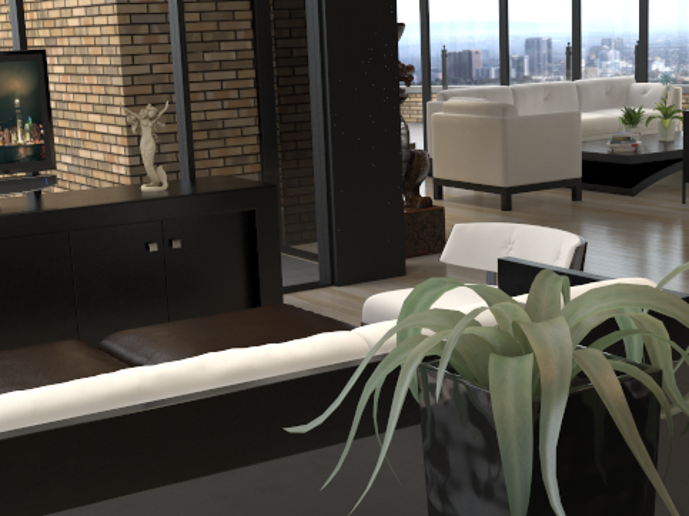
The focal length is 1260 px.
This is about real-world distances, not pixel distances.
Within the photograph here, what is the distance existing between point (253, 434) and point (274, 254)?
365cm

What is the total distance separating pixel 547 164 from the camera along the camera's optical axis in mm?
10193

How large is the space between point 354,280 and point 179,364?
15.6ft

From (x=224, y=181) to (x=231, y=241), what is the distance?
37 cm

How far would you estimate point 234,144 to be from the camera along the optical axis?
277 inches

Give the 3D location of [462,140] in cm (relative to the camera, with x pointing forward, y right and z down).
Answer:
(1039, 98, -97)

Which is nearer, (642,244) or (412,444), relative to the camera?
(412,444)

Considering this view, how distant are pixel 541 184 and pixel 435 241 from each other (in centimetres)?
218

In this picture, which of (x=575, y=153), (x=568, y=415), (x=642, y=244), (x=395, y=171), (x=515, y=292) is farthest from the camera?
(x=575, y=153)

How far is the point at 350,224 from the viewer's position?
291 inches

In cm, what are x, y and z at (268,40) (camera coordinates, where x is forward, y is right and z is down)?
(707, -42, -121)

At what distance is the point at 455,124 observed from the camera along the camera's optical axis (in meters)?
10.4

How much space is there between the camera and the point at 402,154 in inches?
324

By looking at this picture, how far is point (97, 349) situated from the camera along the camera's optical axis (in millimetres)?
4325

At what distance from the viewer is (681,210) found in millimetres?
9718

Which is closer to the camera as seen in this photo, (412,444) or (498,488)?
(498,488)

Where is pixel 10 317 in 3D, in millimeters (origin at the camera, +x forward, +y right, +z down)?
(5785, -1521, 272)

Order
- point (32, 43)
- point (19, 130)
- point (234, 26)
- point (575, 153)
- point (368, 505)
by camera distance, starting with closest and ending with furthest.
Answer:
point (368, 505)
point (19, 130)
point (32, 43)
point (234, 26)
point (575, 153)

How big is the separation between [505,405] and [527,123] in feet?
30.5

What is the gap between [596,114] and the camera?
41.4 feet

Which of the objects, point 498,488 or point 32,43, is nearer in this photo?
point 498,488

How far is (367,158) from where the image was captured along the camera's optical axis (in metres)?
7.39

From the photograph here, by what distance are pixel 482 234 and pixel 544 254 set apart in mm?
325
